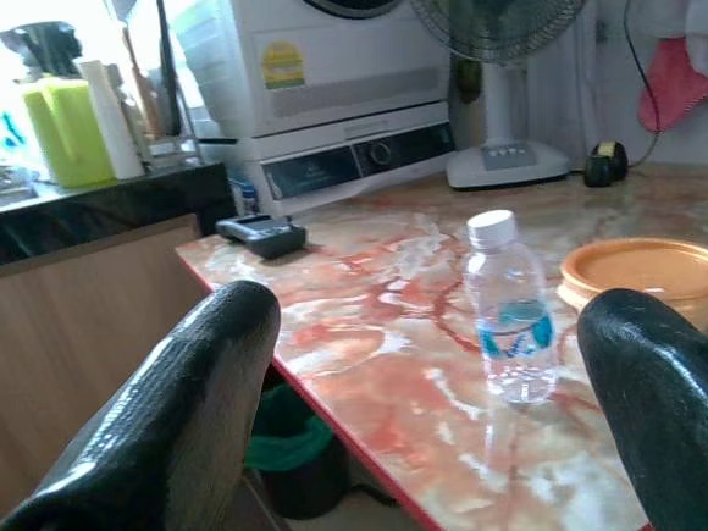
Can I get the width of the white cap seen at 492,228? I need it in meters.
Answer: My estimate is 0.029m.
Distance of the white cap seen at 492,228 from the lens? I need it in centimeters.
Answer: Depth: 30.6cm.
